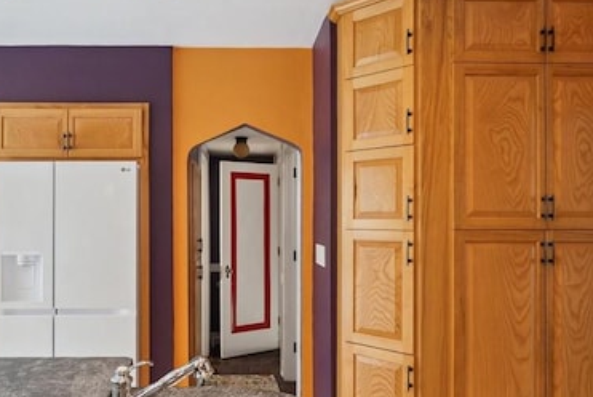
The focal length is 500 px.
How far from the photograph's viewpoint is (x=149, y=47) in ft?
10.8

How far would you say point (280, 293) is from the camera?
5.03 m

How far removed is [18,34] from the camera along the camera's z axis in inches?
117

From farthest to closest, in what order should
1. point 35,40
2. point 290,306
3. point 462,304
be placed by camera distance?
point 290,306 > point 35,40 > point 462,304

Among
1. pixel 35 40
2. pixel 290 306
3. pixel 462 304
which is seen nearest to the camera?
pixel 462 304

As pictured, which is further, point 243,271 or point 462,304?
point 243,271

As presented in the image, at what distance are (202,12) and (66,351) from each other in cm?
209

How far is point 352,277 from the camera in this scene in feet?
8.63

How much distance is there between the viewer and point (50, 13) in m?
2.70

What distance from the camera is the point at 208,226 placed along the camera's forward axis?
15.6ft

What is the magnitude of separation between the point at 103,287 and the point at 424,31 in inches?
86.1

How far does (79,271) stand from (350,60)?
6.31ft

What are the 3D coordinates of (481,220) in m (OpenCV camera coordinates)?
(0.84, 0.10, 2.44)

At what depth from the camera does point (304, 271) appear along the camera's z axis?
338 centimetres

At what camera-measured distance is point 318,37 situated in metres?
3.14

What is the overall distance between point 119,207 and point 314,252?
4.19 ft

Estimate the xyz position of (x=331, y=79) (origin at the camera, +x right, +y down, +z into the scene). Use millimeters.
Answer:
(178, -646, 2824)

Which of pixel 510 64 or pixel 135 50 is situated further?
pixel 135 50

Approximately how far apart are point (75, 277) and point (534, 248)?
2.41 metres

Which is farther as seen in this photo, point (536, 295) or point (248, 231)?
point (248, 231)

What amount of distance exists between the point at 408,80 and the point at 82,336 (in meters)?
2.26

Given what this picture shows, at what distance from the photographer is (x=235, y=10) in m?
2.80

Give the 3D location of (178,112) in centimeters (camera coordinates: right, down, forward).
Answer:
(-81, -57, 335)
